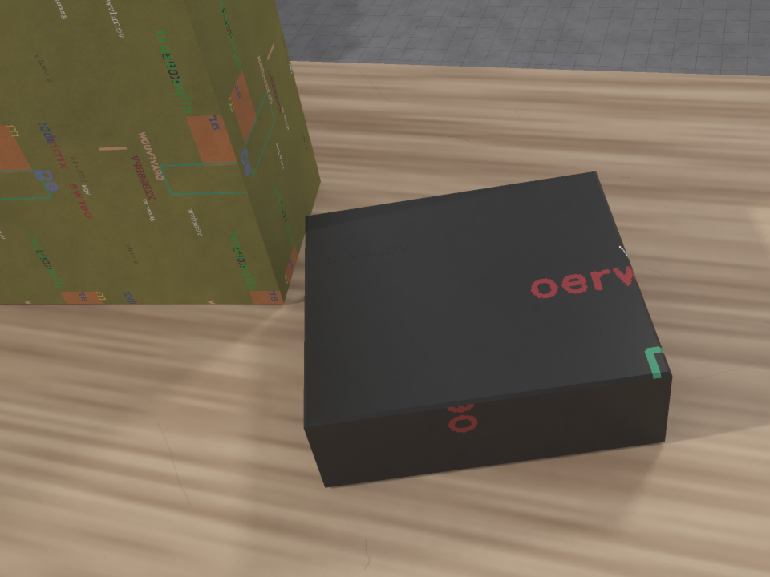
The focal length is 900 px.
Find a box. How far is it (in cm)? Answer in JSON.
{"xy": [476, 333], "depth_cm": 20.9}
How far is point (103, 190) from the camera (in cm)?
24.0
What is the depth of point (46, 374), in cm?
25.8
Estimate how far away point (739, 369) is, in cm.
22.3
